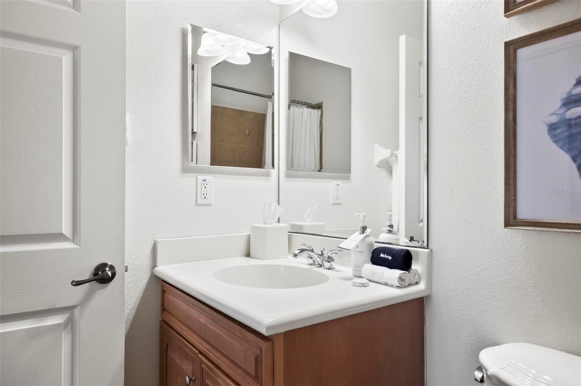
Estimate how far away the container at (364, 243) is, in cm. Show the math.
Edge pixels: (364, 213), (358, 277)
Physical span ≈ 20.8 cm
Span in the image = √((364 - 358)² + (277 - 213)²) = 64 px
Focal length ≈ 350 px
Depth = focal length × physical span / span in the image = 350 × 20.8 / 64 = 113.8 cm
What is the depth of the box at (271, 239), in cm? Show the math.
Edge pixels: (249, 241), (288, 241)
Physical span ≈ 16.5 cm
Span in the image = 288 - 249 = 39 px
Depth = focal length × physical span / span in the image = 350 × 16.5 / 39 = 148.1 cm
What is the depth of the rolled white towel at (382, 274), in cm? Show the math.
Edge pixels: (361, 270), (409, 281)
Physical span ≈ 14.4 cm
Span in the image = √((409 - 361)² + (281 - 270)²) = 49 px
Depth = focal length × physical span / span in the image = 350 × 14.4 / 49 = 102.9 cm
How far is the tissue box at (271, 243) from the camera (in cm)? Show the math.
Edge pixels: (249, 241), (288, 241)
Physical span ≈ 16.4 cm
Span in the image = 288 - 249 = 39 px
Depth = focal length × physical span / span in the image = 350 × 16.4 / 39 = 147.2 cm
